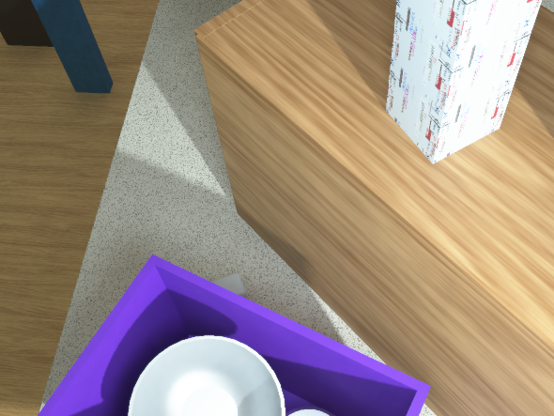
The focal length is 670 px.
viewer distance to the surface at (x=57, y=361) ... 856 mm
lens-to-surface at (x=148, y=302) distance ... 689 mm
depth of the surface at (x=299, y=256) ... 842 mm
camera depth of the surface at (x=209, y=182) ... 990 mm
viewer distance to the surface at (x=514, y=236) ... 528 mm
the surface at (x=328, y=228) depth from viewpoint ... 699 mm
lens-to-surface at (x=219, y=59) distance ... 663 mm
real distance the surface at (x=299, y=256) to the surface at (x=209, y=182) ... 218 mm
